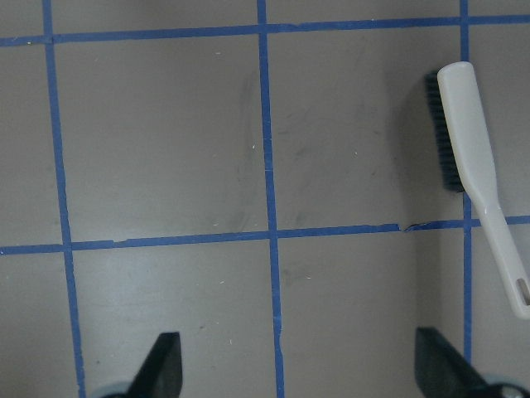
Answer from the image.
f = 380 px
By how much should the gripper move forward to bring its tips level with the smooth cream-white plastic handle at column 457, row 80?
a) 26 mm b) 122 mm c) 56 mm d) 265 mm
d) 265 mm
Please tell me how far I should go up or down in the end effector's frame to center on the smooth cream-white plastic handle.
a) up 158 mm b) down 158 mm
a) up 158 mm
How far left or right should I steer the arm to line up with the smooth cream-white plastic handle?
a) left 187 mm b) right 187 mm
b) right 187 mm
